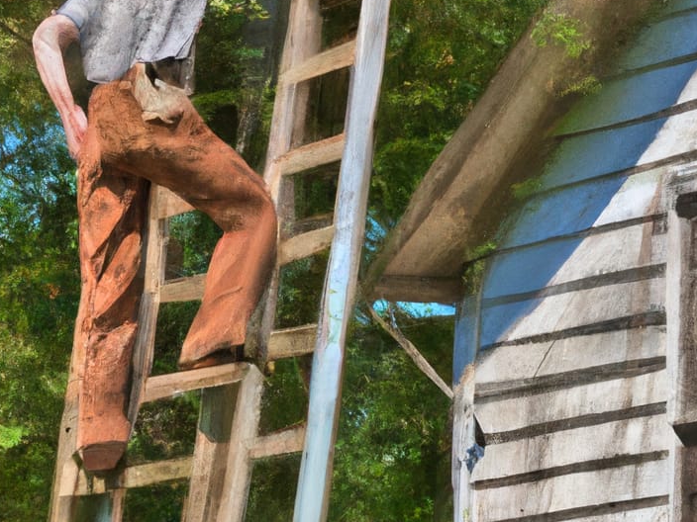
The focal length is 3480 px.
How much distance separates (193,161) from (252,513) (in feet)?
3.78

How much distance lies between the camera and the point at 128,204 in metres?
11.6

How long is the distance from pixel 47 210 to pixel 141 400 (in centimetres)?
430

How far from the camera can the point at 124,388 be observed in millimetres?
11357

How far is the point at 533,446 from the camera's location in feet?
37.9

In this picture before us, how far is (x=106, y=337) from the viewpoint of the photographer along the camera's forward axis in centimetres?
1144

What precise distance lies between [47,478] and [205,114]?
2.48 m

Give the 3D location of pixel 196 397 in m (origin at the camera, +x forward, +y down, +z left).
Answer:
(11.77, 0.46, 0.51)

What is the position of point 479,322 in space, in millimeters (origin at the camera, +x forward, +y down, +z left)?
(12188, 217, -460)

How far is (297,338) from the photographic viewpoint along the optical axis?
10538 millimetres

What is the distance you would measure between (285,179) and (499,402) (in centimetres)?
123

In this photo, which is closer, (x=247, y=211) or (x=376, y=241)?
(x=247, y=211)

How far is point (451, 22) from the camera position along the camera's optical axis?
13714 mm

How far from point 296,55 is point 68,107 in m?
0.82

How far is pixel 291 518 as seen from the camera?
10795 mm

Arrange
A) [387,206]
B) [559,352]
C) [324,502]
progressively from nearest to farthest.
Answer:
[324,502]
[559,352]
[387,206]

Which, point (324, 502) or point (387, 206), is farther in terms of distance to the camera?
point (387, 206)

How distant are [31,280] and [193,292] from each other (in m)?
3.98

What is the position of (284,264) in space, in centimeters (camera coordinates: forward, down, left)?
(1103, 1, 20)

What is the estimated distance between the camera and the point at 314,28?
1156cm

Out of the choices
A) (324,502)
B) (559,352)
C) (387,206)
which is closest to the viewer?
(324,502)

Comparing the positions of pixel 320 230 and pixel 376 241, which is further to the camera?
pixel 376 241

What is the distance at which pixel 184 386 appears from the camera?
1095cm
